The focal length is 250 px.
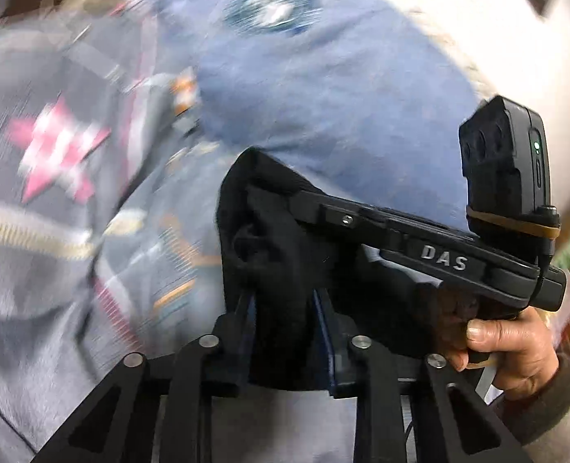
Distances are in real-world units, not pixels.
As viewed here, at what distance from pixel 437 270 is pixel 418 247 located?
1.3 centimetres

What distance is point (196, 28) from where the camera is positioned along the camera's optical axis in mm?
311

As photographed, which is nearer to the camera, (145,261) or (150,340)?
(150,340)

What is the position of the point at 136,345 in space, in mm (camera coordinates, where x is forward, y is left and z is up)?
(131, 96, -73)

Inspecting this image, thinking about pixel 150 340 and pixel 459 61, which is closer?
pixel 150 340

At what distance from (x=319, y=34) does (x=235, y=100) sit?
206 millimetres

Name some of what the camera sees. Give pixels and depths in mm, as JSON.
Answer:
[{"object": "black pants", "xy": [278, 254], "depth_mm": 122}]

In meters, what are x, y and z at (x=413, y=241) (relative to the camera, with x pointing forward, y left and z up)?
(0.102, -0.057, -0.004)

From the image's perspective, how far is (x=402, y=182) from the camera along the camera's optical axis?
0.514 meters

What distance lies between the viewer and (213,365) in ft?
0.227

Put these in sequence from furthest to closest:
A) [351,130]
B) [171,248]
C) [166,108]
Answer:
[351,130] > [166,108] > [171,248]

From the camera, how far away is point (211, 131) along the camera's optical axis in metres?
0.416

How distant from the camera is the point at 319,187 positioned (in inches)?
18.29

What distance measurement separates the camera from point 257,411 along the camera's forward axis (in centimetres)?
14.8

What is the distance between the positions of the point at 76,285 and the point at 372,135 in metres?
0.513

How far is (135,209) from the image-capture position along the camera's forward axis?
8.05 inches

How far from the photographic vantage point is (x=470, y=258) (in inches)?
3.34
